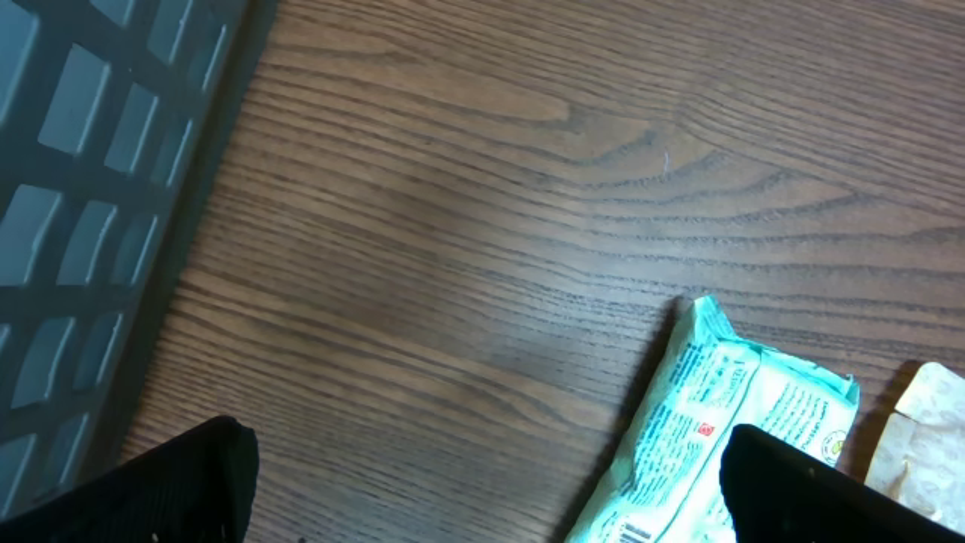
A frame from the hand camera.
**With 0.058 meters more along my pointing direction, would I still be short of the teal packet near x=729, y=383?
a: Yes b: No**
a

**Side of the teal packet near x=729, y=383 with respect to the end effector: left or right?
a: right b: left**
a

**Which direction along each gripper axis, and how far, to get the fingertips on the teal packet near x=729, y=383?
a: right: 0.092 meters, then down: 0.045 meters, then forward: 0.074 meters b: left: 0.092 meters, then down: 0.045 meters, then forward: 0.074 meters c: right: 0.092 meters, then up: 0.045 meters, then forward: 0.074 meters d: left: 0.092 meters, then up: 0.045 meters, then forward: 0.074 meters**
a

